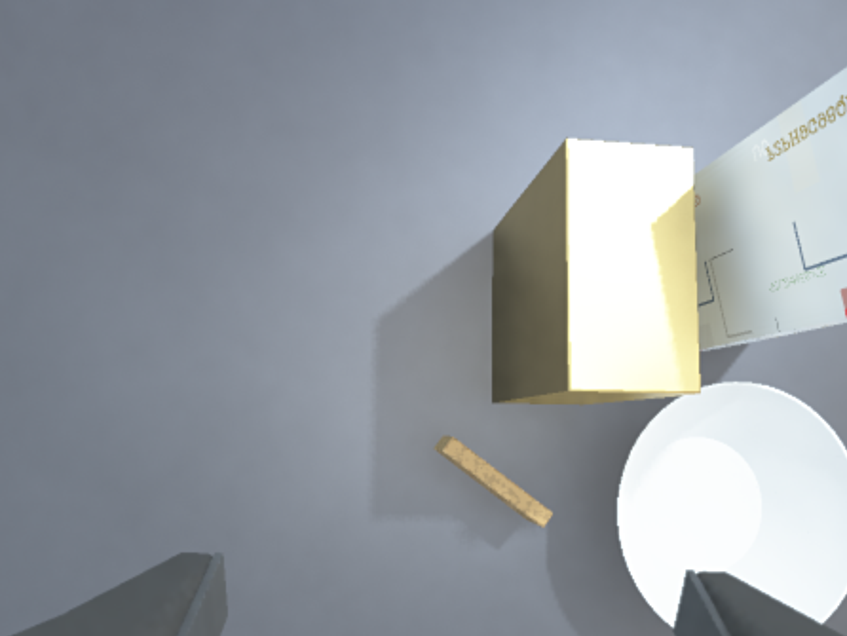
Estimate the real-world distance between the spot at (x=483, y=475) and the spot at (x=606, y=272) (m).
0.117
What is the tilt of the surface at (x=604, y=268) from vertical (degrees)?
90
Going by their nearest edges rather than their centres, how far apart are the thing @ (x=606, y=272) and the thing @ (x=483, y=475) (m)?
0.028
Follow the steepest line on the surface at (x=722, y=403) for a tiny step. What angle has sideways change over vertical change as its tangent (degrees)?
32
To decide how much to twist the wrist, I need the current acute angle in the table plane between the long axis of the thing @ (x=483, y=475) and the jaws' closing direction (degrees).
35
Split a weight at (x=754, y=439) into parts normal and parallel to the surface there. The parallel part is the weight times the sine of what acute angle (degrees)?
55
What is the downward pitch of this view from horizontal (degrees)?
78
